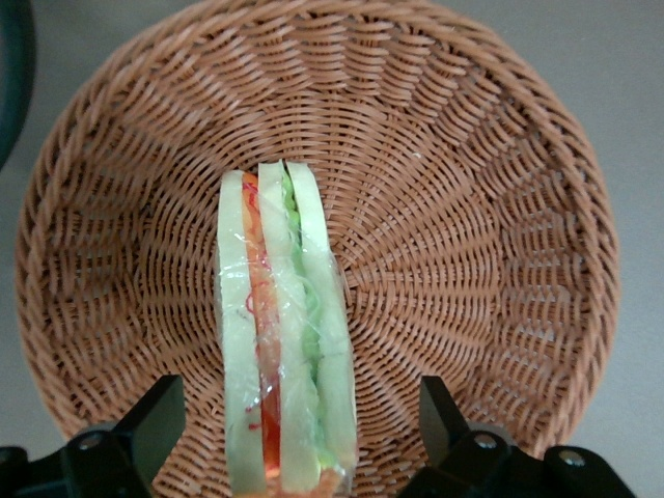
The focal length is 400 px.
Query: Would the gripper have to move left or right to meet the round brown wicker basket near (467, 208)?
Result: Should be right.
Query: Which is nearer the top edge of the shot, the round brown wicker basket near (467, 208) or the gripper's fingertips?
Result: The round brown wicker basket near (467, 208) is nearer the top of the shot than the gripper's fingertips.
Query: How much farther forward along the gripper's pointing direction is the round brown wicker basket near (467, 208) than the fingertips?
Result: 7.6 centimeters in the pointing direction.
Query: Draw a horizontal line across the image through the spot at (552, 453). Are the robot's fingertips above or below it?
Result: In the image, the robot's fingertips are above the spot at (552, 453).
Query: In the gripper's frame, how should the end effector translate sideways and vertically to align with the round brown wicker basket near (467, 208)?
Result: You'd move 8.8 centimeters right and 6.7 centimeters up.
